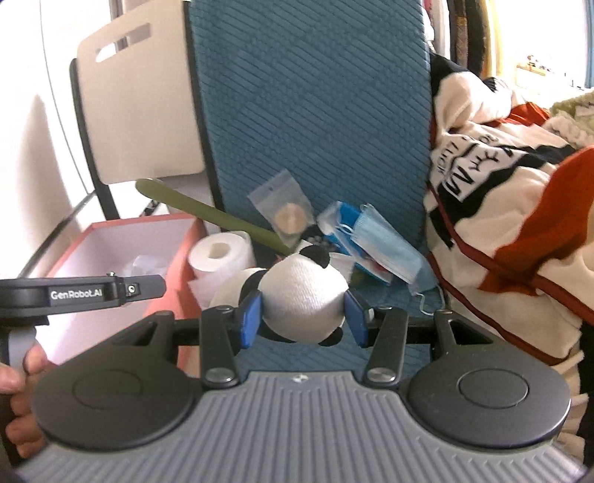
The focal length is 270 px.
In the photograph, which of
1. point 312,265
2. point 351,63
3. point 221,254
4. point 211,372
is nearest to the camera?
point 211,372

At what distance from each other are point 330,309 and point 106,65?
0.575 meters

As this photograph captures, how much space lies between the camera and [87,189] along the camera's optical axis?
0.608 meters

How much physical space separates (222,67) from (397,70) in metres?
0.259

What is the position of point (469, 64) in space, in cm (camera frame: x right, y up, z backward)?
(91.4, 88.9, -109.0)

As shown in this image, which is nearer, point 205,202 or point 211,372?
point 211,372

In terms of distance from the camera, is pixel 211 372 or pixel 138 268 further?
pixel 138 268

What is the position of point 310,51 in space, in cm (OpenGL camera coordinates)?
(1.5, 25.4, -33.9)

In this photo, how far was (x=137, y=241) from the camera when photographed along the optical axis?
0.510 metres

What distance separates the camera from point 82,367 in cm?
4.7

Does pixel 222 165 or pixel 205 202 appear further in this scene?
pixel 205 202

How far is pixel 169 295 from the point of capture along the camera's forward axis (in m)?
0.339

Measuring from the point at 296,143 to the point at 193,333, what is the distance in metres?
0.369

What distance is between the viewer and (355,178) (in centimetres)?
43.7

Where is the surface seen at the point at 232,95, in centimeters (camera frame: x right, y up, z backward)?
(-10.2, 20.1, -37.4)

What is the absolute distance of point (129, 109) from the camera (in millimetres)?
410

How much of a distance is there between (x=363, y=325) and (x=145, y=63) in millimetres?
509

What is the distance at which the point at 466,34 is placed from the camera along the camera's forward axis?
99.4 centimetres

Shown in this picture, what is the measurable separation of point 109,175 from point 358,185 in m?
0.512

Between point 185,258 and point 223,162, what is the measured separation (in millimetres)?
161

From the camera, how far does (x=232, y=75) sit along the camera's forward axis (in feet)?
1.177

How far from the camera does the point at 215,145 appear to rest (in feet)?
1.340

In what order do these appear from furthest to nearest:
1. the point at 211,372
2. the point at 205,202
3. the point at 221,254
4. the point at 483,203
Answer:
1. the point at 205,202
2. the point at 221,254
3. the point at 483,203
4. the point at 211,372
